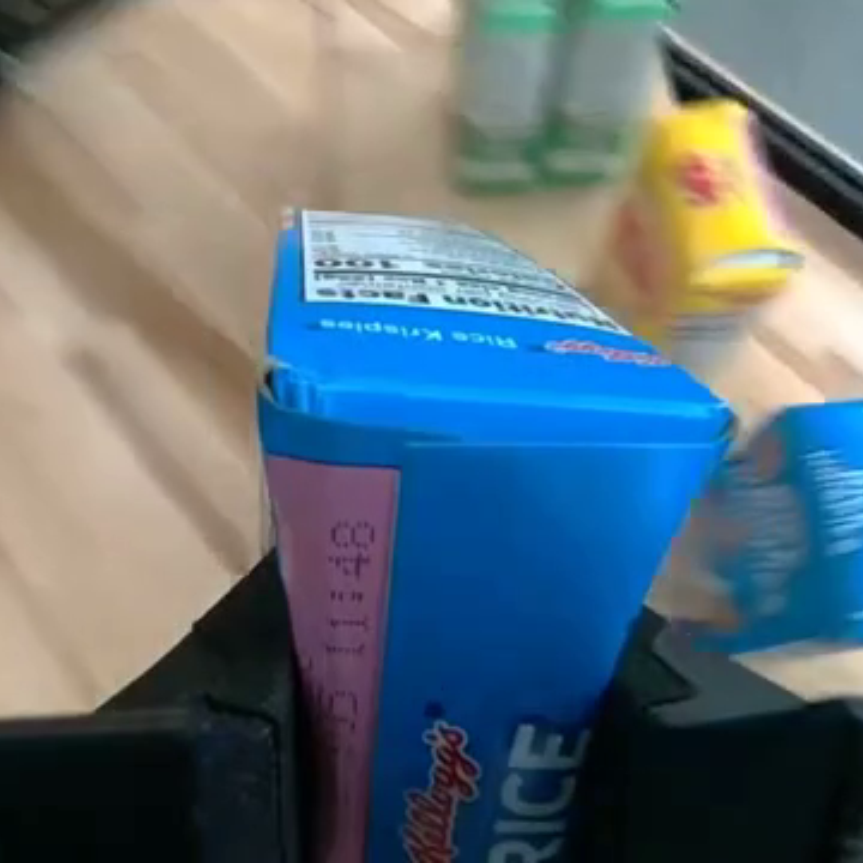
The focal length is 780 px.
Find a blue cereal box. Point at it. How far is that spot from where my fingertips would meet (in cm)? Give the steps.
Where the fingertips would meet: pixel (415, 564), depth ≈ 10.9 cm
Blue cereal box: pixel (495, 444), depth ≈ 6.1 cm
Ahead = object depth - fingertip depth = 6.1 - 10.9 = -4.8 cm
Right of the fingertips ≈ 0.2 cm
Down from the fingertips ≈ -1.8 cm
Straight-line distance = sqrt(ahead^2 + right^2 + down^2) = sqrt((-4.8)^2 + 0.2^2 + (-1.8)^2) = 5.1 cm
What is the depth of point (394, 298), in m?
0.081
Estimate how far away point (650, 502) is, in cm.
6.3
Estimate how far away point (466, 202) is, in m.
0.436
